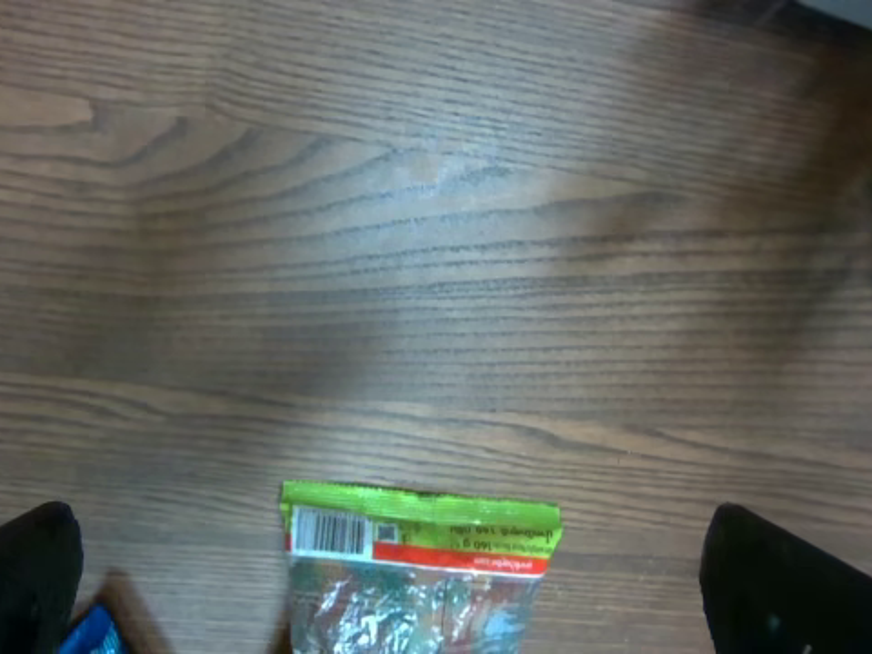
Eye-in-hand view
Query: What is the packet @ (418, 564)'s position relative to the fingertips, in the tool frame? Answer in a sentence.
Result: Head 1.9 cm right, 17.0 cm down and 14.9 cm forward.
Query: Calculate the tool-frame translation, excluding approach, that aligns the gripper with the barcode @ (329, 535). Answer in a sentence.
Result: To line the gripper up with the barcode @ (329, 535) in its own frame, it should move 2.6 cm left and 15.0 cm down.
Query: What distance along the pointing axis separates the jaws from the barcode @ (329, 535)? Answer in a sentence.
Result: It's 14.9 cm.
